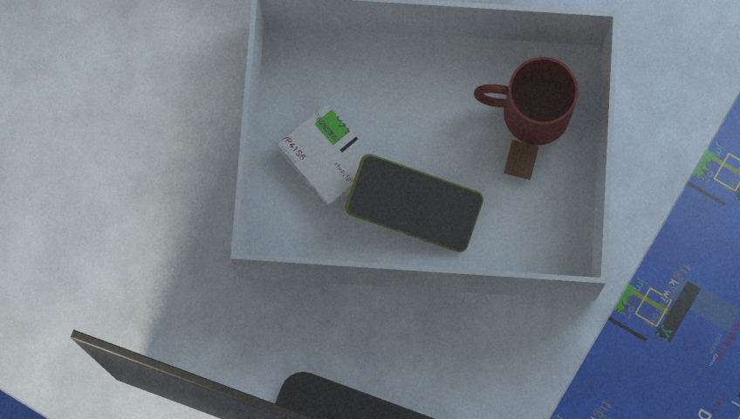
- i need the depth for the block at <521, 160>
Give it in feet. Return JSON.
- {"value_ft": 7.7}
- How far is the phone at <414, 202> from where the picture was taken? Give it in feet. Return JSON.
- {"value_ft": 7.6}
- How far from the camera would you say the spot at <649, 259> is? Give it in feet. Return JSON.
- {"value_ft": 10.3}
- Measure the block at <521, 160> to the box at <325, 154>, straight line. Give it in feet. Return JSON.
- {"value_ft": 0.7}
